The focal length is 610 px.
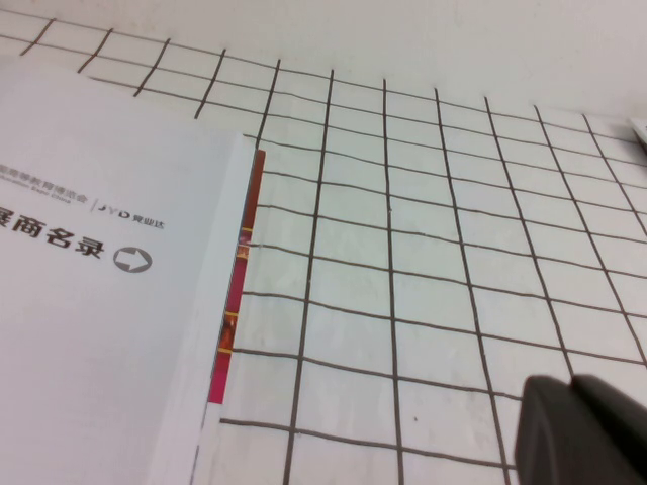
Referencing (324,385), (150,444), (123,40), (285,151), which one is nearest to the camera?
(150,444)

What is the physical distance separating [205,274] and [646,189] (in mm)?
378

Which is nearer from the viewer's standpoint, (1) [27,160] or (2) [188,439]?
(2) [188,439]

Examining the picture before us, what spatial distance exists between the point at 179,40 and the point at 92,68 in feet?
0.299

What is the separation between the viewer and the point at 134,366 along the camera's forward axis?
26.2 cm

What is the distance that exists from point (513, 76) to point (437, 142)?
0.419 ft

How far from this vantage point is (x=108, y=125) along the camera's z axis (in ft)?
1.300

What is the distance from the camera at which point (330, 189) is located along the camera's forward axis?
0.414 meters

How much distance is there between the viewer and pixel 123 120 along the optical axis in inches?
15.96

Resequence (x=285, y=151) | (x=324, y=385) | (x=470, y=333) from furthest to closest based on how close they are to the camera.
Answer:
(x=285, y=151)
(x=470, y=333)
(x=324, y=385)

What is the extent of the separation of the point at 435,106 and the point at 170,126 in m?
0.244

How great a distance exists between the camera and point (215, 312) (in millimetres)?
294

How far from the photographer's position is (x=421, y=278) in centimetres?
36.1

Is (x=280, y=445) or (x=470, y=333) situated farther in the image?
(x=470, y=333)

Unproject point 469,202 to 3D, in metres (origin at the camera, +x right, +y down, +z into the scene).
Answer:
(0.108, -0.040, 0.434)

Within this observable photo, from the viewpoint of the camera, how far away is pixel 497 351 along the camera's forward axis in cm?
32.7

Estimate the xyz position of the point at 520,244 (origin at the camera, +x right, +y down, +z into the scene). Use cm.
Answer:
(13.4, -1.0, 40.6)

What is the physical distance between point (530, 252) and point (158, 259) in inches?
9.40

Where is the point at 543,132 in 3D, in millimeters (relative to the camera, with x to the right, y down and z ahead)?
(198, -111, 539)

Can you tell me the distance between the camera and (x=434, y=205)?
1.386 feet

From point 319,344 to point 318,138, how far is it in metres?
0.205

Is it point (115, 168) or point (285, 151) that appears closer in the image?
point (115, 168)

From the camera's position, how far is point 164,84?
0.480 meters
